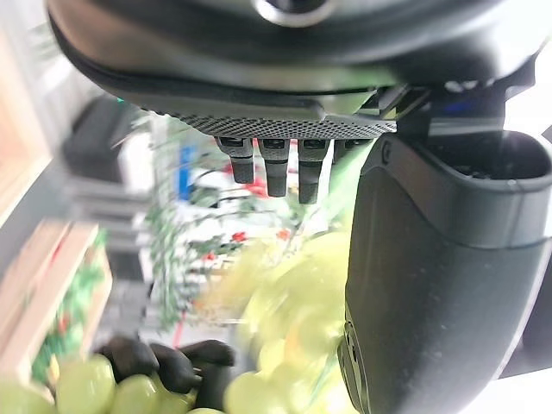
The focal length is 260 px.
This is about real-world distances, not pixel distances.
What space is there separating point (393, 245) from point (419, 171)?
2.2 centimetres

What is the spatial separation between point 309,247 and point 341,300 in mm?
45

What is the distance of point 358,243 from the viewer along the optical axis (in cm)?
8.7

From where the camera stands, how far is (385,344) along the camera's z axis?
0.08 metres

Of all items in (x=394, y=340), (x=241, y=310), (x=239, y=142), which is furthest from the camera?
(x=241, y=310)

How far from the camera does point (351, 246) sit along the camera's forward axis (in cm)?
9.4

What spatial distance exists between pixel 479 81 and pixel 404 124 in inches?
0.63

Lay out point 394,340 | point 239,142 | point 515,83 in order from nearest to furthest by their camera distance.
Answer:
point 515,83 → point 394,340 → point 239,142

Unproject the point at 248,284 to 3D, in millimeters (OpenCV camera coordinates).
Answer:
(-30, 51, 196)

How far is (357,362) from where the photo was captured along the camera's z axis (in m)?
0.10

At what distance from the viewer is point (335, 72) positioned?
0.164 feet

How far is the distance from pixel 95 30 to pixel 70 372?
0.564 feet

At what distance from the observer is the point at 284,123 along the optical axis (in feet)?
0.25

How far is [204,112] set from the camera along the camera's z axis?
0.210ft

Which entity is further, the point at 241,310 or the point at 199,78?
the point at 241,310

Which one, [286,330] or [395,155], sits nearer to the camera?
[395,155]

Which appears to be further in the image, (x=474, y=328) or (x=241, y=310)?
(x=241, y=310)

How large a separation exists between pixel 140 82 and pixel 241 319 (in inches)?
6.59

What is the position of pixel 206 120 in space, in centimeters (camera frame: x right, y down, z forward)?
(-2.4, -2.8, 7.6)

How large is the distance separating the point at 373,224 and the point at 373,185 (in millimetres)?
12

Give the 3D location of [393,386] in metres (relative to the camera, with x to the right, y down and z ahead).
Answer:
(0.033, 0.054, 0.083)

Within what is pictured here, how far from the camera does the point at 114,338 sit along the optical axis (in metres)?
0.17

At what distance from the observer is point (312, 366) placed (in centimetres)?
15.0
